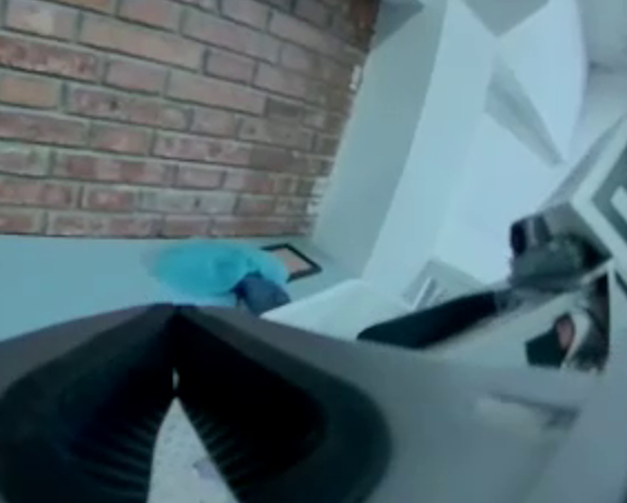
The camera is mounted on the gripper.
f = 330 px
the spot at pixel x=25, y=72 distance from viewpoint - 308 millimetres.
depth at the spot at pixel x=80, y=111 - 405 millimetres.
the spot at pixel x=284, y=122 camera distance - 739 millimetres.
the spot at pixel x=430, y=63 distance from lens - 748 millimetres.
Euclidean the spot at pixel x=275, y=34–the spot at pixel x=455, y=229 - 901 millimetres.
